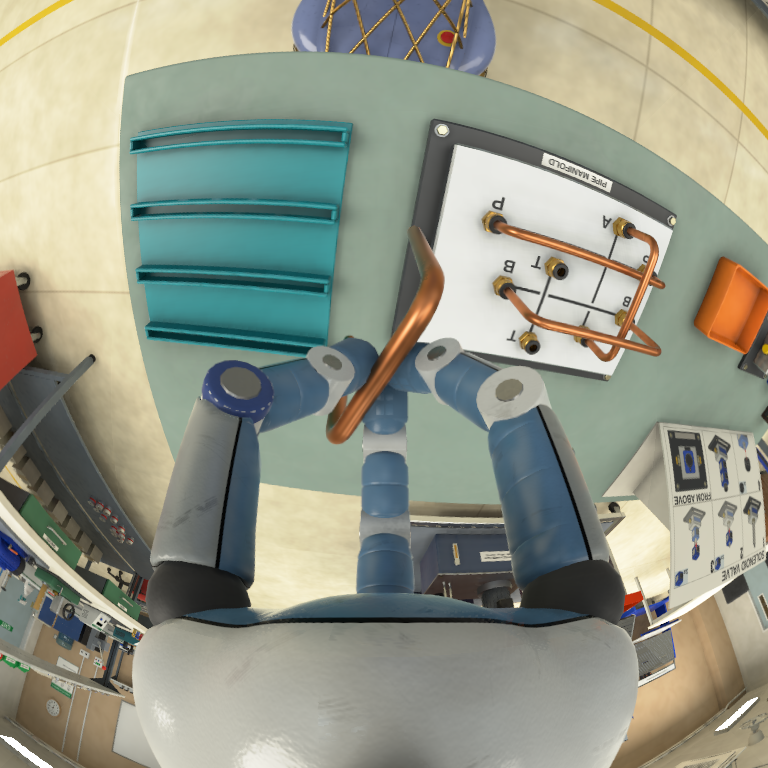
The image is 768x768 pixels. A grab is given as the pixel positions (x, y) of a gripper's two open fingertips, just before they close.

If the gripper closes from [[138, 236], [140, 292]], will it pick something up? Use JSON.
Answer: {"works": false, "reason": "off_balance"}

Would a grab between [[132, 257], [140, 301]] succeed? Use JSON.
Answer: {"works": false, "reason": "misses"}

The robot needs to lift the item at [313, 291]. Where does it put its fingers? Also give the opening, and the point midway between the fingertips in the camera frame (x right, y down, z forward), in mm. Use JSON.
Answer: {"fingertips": [[226, 256], [227, 293]], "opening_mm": 40, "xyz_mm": [-157, -109, 313]}

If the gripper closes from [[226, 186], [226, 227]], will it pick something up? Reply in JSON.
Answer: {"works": true}

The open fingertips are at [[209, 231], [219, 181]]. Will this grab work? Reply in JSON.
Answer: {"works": true}

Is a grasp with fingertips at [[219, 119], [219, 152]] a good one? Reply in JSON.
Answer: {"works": true}

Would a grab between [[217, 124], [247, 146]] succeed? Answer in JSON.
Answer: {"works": false, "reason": "too_narrow"}

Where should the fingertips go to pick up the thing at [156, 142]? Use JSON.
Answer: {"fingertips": [[230, 155], [234, 115]]}

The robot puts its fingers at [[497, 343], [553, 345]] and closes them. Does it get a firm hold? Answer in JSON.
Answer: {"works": true}

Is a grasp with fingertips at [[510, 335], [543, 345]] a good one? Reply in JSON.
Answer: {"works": true}

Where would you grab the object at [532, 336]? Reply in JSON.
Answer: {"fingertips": [[513, 342], [541, 338]]}

